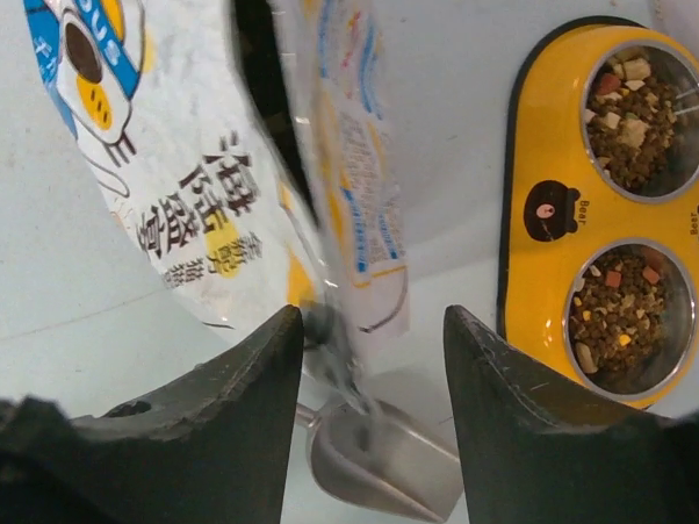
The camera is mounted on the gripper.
Projected onto the approach axis, the distance from the fingertips to the scoop seen at 384,465 comes to 0.05m.
Measured left/right from the fingertips, the yellow double-bowl feeder seen at 573,215 sits 0.16m right.
Seen from the wrist camera, the scoop seen at 384,465 is offset from the fingertips by 0.01m right.
The fingertips would draw even with the yellow double-bowl feeder seen at 573,215 after a forward move of 0.20m.
